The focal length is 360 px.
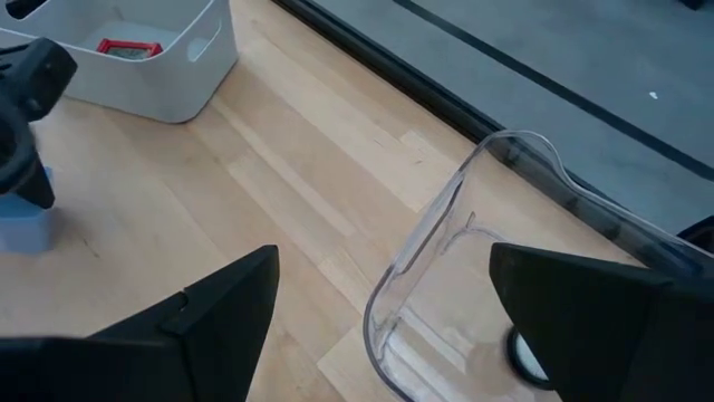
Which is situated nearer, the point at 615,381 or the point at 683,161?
the point at 615,381

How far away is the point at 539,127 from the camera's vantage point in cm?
149.4

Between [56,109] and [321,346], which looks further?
[56,109]

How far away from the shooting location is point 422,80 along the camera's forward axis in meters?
0.372

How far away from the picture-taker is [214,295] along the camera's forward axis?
7.3cm

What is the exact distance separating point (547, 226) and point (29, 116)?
14.27 inches

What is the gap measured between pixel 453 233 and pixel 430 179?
0.185 feet

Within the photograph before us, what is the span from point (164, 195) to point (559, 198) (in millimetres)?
348

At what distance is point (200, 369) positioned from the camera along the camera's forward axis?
0.064 m

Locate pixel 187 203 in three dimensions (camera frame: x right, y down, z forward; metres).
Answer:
(-0.145, 0.004, 0.313)

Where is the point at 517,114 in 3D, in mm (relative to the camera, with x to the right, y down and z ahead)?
(685, -360, 1531)

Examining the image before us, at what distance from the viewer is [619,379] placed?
6.3 centimetres

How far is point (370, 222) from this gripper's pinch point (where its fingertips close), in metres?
0.199

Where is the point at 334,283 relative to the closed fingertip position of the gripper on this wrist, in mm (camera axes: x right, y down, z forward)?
(-27, 46, 172)

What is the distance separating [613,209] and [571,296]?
11.13 inches

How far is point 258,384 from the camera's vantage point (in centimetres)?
24.4

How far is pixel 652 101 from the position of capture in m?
1.584

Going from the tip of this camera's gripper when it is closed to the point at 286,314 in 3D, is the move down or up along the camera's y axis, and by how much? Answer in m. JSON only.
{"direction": "down", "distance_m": 0.066}

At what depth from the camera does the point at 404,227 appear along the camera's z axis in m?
0.307

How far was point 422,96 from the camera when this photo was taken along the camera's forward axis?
0.374 m

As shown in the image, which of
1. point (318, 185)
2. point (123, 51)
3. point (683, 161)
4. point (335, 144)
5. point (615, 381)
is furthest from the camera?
point (683, 161)

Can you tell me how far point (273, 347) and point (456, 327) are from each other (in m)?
0.133

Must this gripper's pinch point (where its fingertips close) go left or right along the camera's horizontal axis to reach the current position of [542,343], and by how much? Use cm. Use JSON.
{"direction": "right", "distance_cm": 3.3}

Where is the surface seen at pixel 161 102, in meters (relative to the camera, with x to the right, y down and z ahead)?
(-0.177, -0.089, 0.329)

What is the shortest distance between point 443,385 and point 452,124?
0.771ft

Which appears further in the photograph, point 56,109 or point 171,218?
point 56,109

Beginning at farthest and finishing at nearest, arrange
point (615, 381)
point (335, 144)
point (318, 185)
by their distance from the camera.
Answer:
1. point (335, 144)
2. point (318, 185)
3. point (615, 381)
